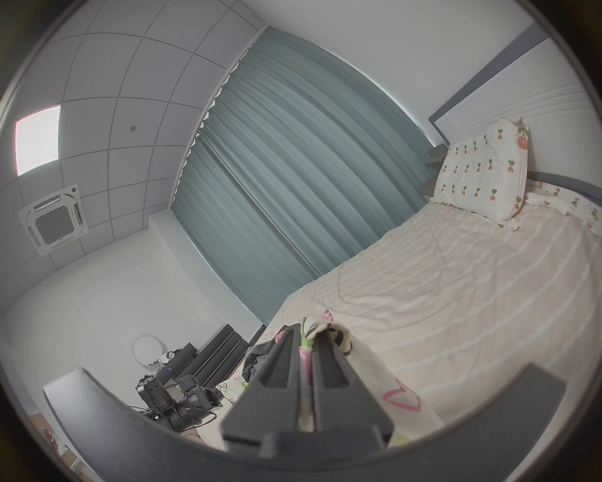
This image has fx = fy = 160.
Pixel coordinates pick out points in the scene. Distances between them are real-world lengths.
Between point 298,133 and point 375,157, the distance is 0.75 m.
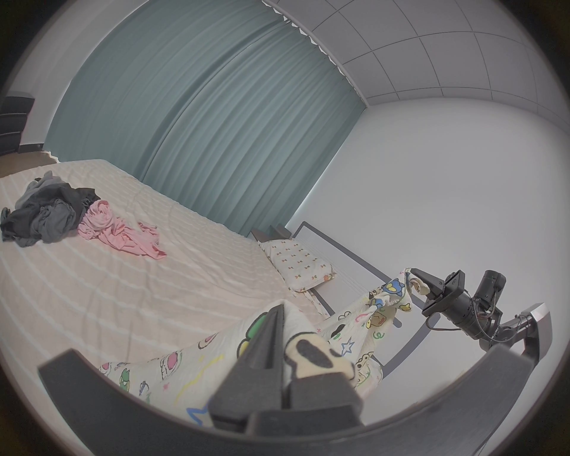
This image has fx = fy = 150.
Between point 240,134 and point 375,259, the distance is 1.63 m.
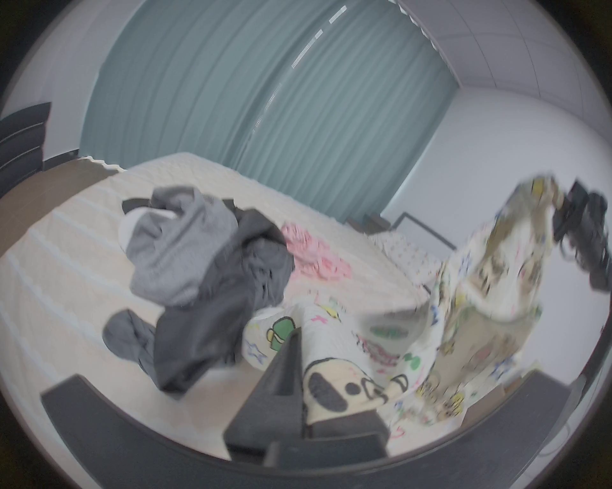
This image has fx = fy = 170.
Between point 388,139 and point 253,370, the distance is 1.97 m.
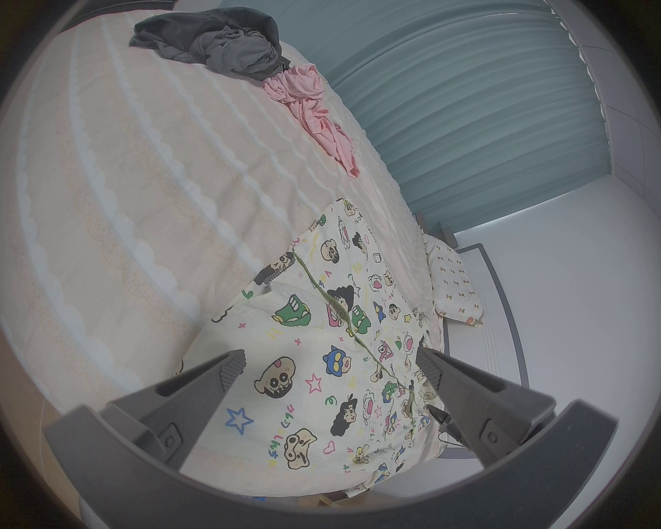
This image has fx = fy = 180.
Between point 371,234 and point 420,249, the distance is 0.74 m.
